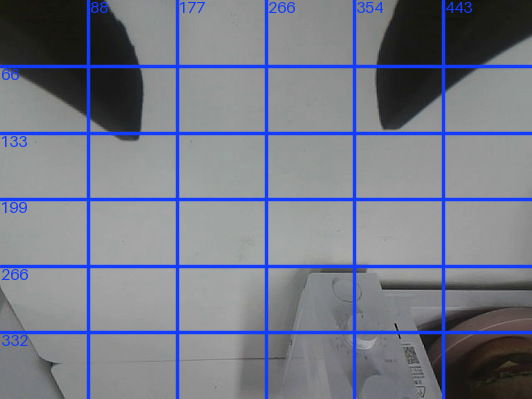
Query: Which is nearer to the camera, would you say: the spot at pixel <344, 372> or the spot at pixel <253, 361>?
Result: the spot at pixel <344, 372>
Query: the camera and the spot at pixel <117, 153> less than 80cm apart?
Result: yes
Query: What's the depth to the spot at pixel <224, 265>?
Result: 50.8cm
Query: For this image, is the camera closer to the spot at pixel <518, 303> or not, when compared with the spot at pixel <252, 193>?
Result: no
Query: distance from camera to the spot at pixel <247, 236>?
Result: 48.2cm
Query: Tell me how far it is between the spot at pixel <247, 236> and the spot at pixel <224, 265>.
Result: 4.8cm
